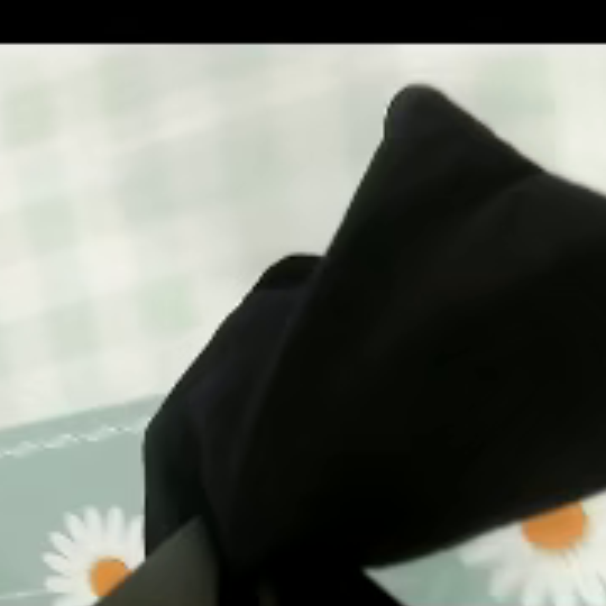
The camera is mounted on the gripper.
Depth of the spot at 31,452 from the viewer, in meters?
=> 0.583
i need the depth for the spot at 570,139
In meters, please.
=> 0.485
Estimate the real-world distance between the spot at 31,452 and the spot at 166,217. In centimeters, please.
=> 21.5
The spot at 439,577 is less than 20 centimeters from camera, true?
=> No.
